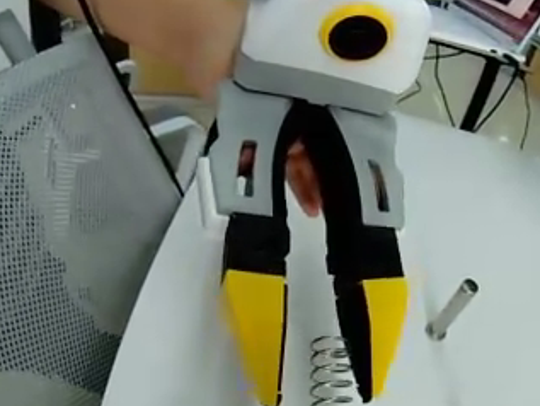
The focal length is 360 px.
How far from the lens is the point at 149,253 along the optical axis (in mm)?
291

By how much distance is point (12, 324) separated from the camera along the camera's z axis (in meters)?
0.17

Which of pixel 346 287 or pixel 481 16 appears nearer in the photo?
pixel 346 287

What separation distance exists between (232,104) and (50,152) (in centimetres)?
14.4

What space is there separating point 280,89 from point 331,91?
0.02 m

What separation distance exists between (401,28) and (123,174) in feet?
0.75

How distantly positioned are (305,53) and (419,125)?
439 mm

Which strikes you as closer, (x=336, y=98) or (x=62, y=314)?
(x=336, y=98)

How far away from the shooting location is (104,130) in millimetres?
256

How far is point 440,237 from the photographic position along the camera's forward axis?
0.32 m

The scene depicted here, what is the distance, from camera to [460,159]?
1.463 feet

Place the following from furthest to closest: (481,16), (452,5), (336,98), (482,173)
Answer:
1. (452,5)
2. (481,16)
3. (482,173)
4. (336,98)

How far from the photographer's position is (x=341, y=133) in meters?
0.16

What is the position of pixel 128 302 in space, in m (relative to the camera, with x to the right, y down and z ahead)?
(-0.113, 0.073, 0.261)

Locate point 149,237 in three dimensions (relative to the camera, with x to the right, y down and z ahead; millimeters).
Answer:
(-102, 26, 293)

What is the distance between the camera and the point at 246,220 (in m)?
0.13

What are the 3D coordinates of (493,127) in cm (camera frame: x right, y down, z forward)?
(182.8, -73.0, 259.5)

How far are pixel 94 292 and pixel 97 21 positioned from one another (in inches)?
7.99

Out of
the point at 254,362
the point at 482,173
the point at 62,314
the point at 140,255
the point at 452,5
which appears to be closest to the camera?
the point at 254,362

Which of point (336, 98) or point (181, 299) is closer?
point (336, 98)

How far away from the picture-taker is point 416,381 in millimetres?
201

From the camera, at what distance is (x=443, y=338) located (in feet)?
0.74

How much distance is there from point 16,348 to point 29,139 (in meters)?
0.13
